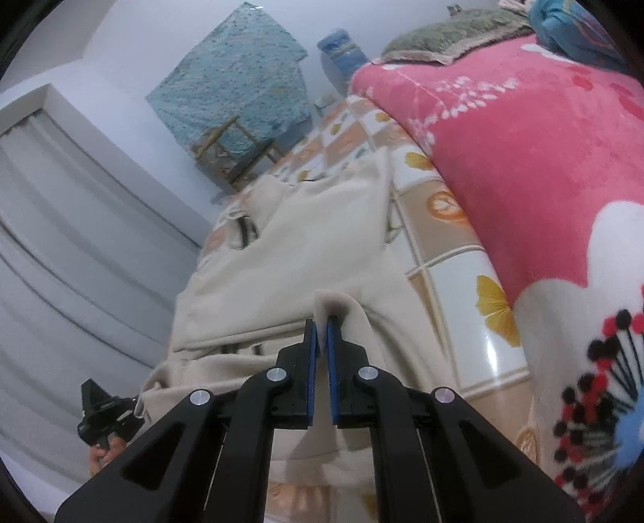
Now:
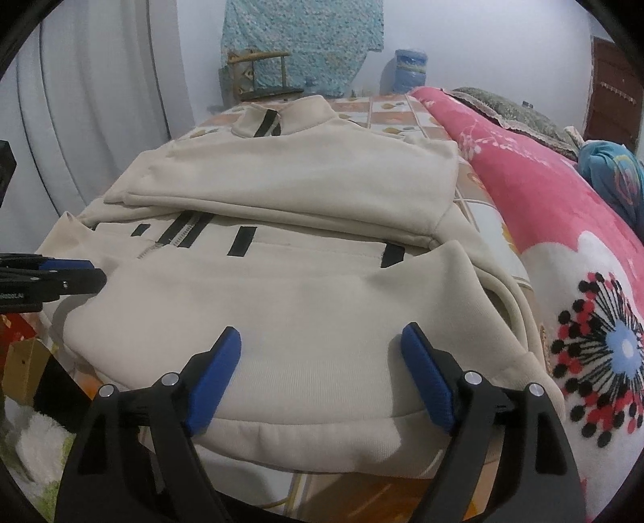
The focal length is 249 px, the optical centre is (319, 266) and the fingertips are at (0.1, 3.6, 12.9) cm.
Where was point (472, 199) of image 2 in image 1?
[436, 257]
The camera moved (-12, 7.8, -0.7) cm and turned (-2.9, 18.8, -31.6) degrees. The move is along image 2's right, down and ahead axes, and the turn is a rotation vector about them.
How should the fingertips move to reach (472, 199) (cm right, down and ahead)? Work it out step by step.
Same point in image 1: (436, 257)
Lens distortion: too large to triangulate
Depth by eye ≈ 19.5 cm
Right of the camera ≈ 14.3 cm
Down from the camera ≈ -6.2 cm
From the fingertips = (right, down, depth) − fingertips = (14.3, -6.2, 19.5) − (0.1, 3.6, 12.9) = (14.2, -9.8, 6.6) cm
Between the fingers? no
